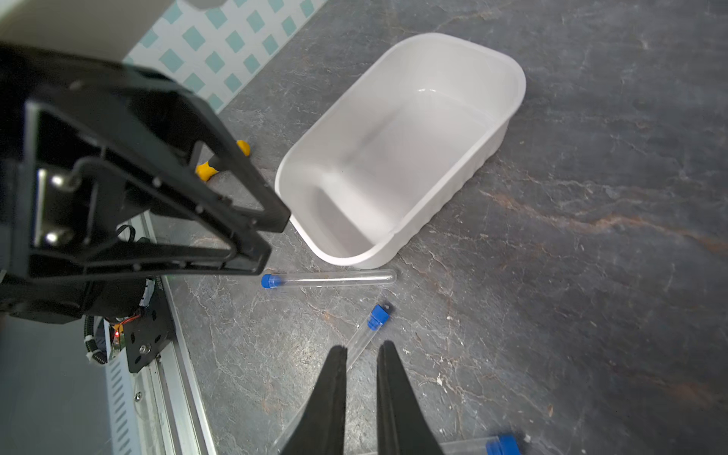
Q1. Where along the depth axis is point x=341, y=66, counting from the camera? No need to be exact.
A1. Depth: 17 inches.

Q2. Who is nearer to the camera, point x=530, y=98 or point x=382, y=36?
A2. Closer: point x=530, y=98

Q3. Which is at a greater distance from the camera, point x=621, y=271 or point x=658, y=76?
A3. Point x=658, y=76 sits farther back.

Q4. How far does point x=474, y=104 lie from the point of view of this shot? No need to be exact.
A4. Its depth is about 12 inches.

Q5. Can you tell how far point x=353, y=439 is from the camera? No need to be exact.
A5. Its depth is about 9 inches.

